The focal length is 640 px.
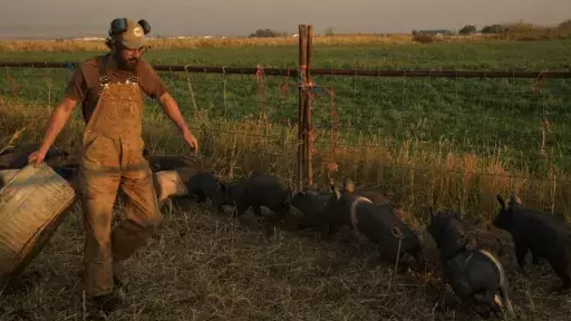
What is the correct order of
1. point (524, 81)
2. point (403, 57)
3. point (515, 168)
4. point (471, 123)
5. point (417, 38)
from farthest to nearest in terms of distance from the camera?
point (417, 38)
point (403, 57)
point (524, 81)
point (471, 123)
point (515, 168)

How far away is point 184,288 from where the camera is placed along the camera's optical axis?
4.91 meters

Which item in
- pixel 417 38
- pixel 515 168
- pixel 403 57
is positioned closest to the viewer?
pixel 515 168

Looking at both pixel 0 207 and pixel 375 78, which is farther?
pixel 375 78

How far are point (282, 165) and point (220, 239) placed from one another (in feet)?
6.92

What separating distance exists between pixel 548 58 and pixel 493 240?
93.1ft

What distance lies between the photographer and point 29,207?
182 inches

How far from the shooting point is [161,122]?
10.6 m

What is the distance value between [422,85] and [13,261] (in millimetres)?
17028

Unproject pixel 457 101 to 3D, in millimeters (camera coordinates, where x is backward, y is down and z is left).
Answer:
(-16731, -1531, -4503)

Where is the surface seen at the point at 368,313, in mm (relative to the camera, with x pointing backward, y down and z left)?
(-4528, 1085, -587)

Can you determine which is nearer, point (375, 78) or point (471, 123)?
point (471, 123)

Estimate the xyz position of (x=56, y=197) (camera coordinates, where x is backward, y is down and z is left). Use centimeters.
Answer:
(-467, 28, 169)

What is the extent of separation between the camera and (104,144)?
4383mm

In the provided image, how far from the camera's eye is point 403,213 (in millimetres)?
6541

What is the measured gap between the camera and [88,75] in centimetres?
434

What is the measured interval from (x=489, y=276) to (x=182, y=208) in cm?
360

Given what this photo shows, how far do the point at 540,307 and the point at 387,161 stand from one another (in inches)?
118

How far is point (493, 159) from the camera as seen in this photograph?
24.5 feet

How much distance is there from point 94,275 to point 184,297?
687 mm

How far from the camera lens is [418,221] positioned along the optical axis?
6.53 metres

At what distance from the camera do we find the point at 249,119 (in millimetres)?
9595
